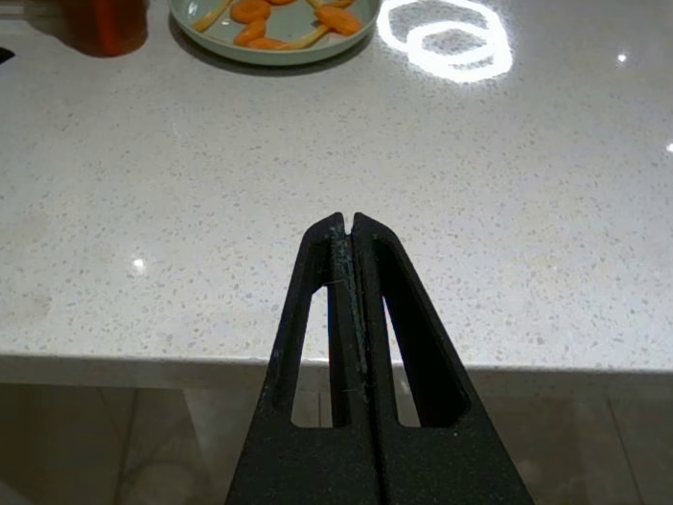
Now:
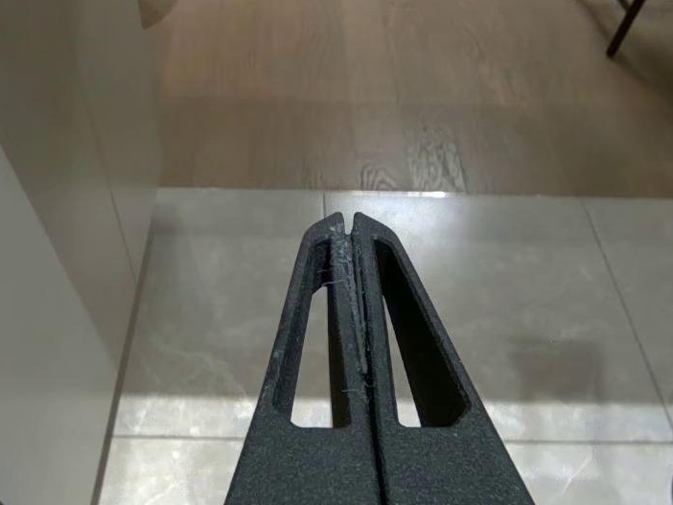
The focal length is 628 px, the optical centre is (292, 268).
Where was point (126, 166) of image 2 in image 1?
hidden
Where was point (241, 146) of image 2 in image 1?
hidden
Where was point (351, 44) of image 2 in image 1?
hidden
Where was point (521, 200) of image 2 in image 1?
hidden
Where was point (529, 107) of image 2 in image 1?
hidden
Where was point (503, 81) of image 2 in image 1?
hidden
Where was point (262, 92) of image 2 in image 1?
hidden
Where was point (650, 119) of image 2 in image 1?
hidden
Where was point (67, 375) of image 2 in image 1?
out of view
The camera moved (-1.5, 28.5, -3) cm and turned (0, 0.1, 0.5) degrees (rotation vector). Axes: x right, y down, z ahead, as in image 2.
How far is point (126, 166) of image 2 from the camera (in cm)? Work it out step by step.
In image 1: hidden, so can't triangulate
Depth ≈ 104.5 cm
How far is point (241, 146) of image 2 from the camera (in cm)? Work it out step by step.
In image 1: hidden, so can't triangulate
Depth ≈ 158.2 cm
